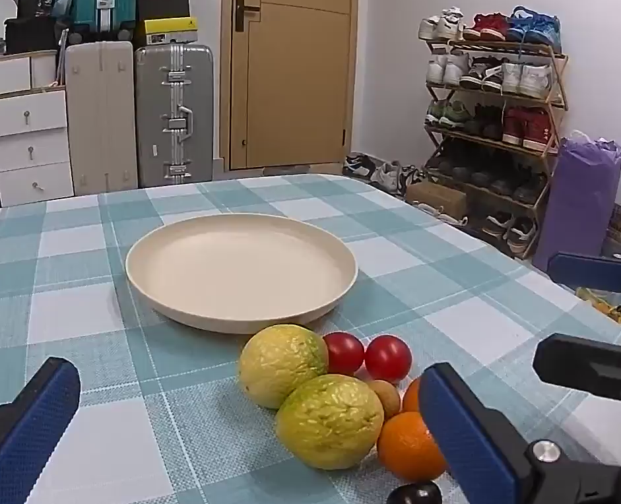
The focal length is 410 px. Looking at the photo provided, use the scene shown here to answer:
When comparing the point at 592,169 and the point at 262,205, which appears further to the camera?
the point at 592,169

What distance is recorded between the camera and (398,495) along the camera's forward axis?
6.89 inches

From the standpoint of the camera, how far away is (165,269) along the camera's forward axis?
1.269 ft

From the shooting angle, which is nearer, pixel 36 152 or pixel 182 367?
pixel 182 367

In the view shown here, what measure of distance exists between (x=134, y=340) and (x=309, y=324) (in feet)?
0.471

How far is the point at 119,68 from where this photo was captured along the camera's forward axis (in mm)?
1587

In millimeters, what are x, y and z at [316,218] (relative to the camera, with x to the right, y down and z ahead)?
(9, -48, 570)

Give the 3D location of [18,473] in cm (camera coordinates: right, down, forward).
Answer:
(-5.7, 4.7, 5.8)

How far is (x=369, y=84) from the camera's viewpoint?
9.119ft

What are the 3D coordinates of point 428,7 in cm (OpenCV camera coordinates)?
(79.6, -150.0, 213.4)

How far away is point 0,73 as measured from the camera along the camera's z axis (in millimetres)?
1266

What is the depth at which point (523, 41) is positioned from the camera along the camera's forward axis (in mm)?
1457

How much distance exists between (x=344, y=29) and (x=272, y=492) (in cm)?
296.5

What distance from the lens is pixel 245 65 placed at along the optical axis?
2367 millimetres

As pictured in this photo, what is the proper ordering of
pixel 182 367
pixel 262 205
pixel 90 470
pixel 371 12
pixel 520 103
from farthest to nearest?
pixel 371 12 > pixel 520 103 > pixel 262 205 > pixel 182 367 > pixel 90 470

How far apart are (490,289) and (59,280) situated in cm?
45.6

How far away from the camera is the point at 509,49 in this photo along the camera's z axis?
5.215 ft

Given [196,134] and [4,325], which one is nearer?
[4,325]

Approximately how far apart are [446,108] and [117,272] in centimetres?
195.7

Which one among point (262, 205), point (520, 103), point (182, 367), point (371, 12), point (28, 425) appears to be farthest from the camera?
point (371, 12)

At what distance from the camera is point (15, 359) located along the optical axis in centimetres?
24.4

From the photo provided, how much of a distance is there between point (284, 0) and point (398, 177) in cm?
136.6

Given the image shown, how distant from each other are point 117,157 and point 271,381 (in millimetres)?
1857
